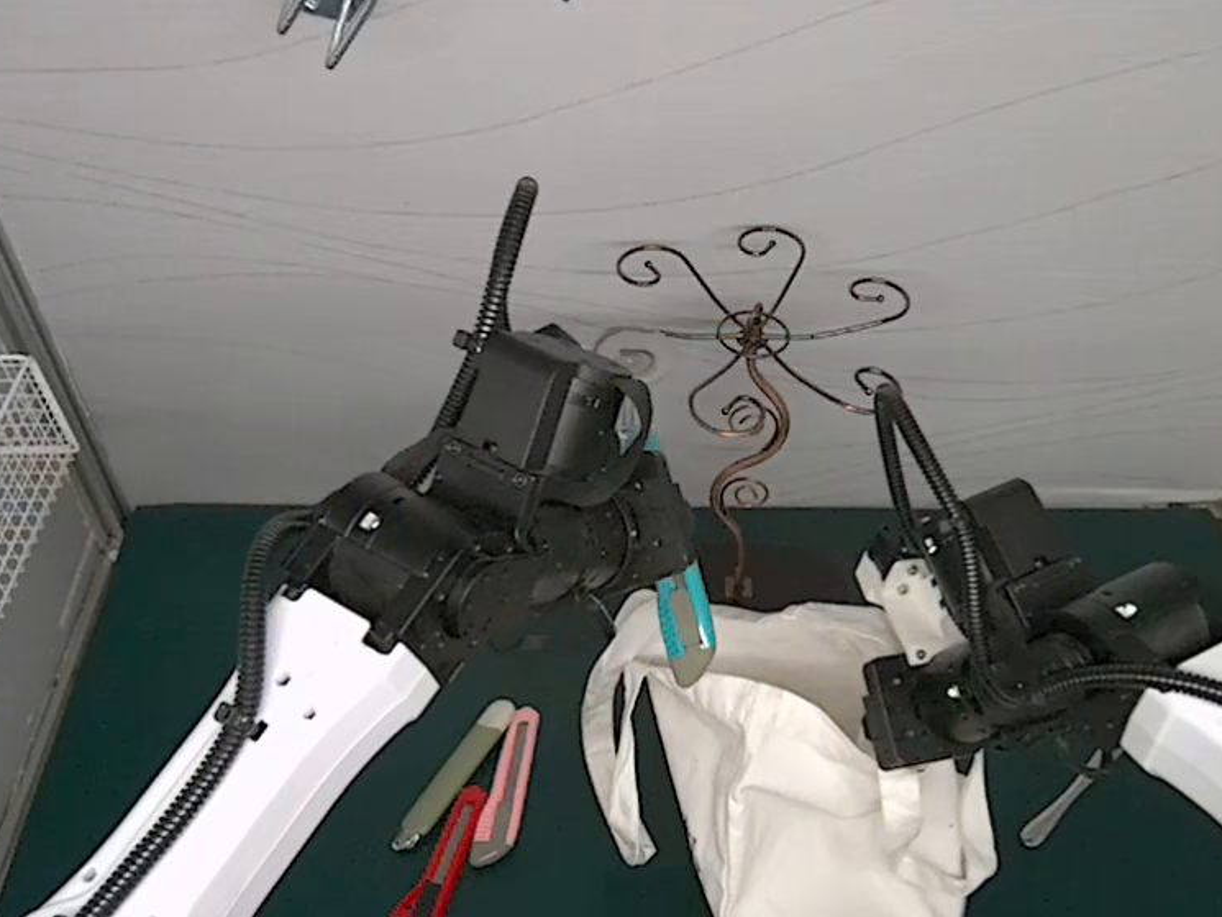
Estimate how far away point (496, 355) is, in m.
0.525
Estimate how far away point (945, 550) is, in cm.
63.7
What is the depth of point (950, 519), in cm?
63.3
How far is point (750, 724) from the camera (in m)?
0.763
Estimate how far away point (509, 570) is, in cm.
49.3
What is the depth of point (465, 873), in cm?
98.0
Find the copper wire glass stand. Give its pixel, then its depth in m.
(750, 384), 0.955 m
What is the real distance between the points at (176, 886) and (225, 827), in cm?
2.7
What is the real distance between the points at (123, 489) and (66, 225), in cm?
30.5
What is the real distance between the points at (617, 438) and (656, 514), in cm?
9.6
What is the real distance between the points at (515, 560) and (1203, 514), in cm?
101.0
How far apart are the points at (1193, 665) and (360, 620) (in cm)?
36.5
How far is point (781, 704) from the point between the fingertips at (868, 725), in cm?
8.9
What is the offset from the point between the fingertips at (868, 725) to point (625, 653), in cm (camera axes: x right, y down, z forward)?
-16.6, -4.9, 2.8
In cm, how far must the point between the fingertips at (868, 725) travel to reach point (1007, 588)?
22.6
